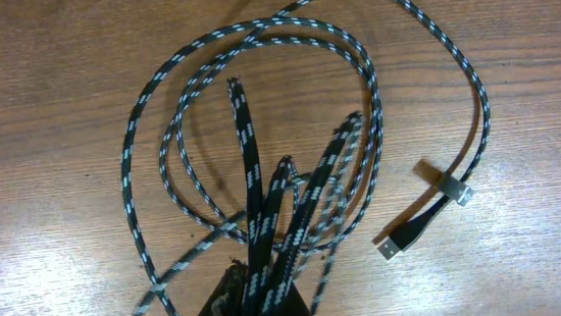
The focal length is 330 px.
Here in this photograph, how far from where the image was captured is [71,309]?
24.4 centimetres

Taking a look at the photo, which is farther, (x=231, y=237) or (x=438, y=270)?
(x=438, y=270)

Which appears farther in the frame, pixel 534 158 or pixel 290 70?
pixel 534 158

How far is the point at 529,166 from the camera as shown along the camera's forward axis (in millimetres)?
249

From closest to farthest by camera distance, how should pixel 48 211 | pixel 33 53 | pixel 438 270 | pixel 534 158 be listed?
pixel 33 53 < pixel 48 211 < pixel 534 158 < pixel 438 270

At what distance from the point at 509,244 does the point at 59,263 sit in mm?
346

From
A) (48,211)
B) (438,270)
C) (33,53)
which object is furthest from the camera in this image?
(438,270)

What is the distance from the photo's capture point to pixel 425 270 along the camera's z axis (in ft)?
0.88

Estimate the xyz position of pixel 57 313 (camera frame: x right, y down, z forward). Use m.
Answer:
(-0.173, 0.121, 0.243)

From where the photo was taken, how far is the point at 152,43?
198 mm

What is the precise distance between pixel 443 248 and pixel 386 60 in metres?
0.15

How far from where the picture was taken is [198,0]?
7.64 inches

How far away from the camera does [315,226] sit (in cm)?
24.5

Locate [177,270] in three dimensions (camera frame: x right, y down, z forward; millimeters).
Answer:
(-77, 85, 244)

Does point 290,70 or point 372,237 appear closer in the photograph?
point 290,70

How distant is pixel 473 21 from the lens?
0.21 meters

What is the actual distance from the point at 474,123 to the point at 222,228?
19.1 centimetres

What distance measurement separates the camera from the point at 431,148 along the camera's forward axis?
0.24 meters

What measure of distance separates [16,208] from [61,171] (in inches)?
1.72

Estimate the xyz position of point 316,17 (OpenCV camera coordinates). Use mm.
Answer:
(22, -85, 204)

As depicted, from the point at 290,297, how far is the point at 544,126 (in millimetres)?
255

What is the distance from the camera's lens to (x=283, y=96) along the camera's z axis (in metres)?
0.21

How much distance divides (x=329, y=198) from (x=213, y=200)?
8.3cm
